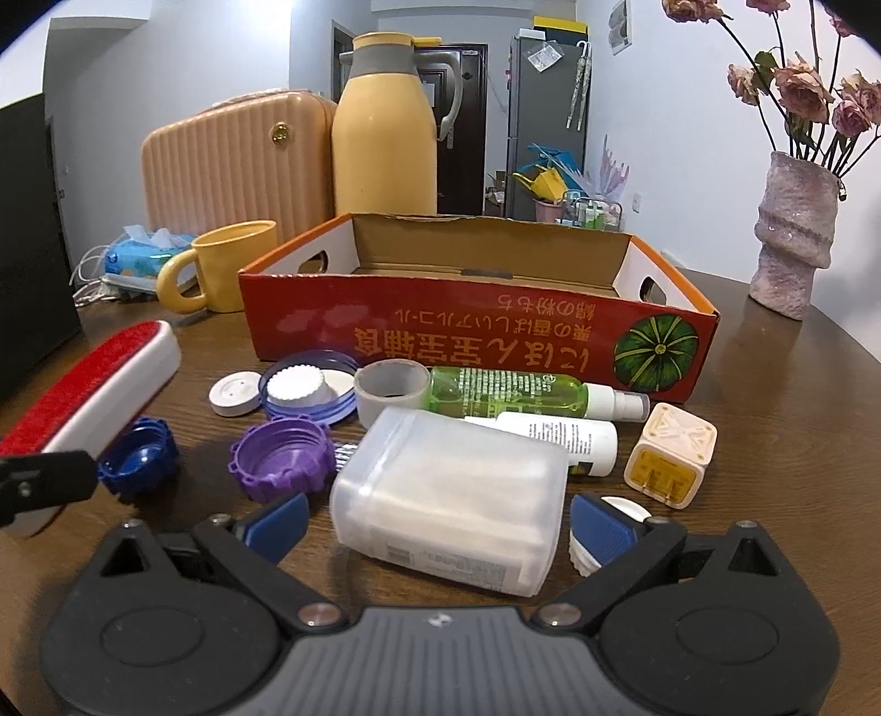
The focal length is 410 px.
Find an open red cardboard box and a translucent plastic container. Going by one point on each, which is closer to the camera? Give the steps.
Open red cardboard box: pixel (479, 331), depth ≈ 24.8 cm
Translucent plastic container: pixel (452, 495), depth ≈ 14.4 cm
Compare the depths: 14.4 < 24.8
Answer: translucent plastic container
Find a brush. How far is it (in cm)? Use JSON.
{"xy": [93, 385], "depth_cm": 12.0}
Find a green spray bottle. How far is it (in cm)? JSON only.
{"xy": [511, 395], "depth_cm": 21.4}
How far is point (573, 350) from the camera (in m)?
0.246
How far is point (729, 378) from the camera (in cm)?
28.9
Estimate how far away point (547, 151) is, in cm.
228.6
